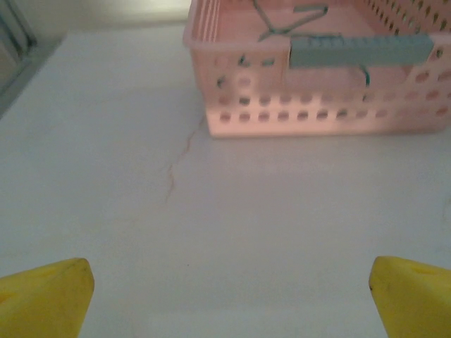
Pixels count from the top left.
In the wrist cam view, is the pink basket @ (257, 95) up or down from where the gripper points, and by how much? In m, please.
0.035 meters up
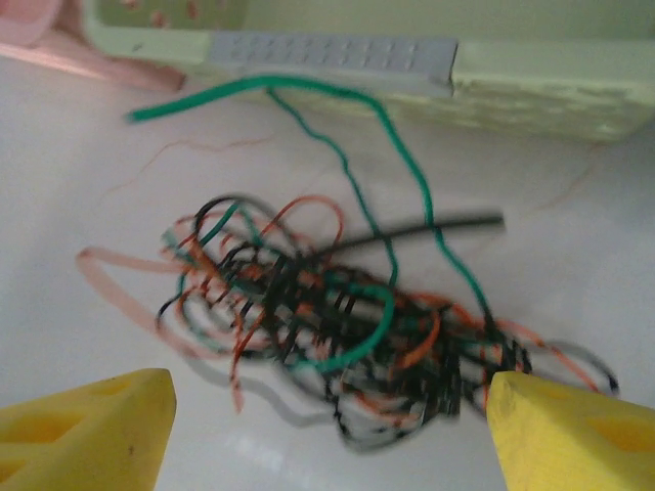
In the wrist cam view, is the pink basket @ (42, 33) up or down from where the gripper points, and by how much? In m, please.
0.077 meters up
